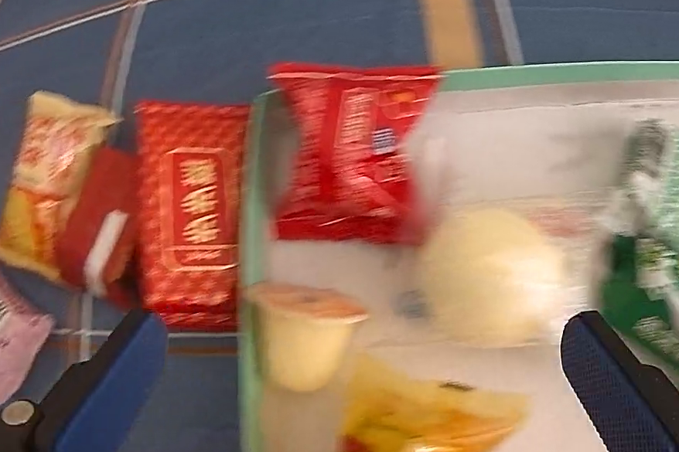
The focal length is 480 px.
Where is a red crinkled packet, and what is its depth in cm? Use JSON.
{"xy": [353, 188], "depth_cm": 18.5}
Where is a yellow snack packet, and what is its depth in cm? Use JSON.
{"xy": [62, 135], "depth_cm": 21.8}
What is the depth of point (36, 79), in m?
0.288
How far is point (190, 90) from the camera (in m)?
0.261
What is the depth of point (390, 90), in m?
0.195
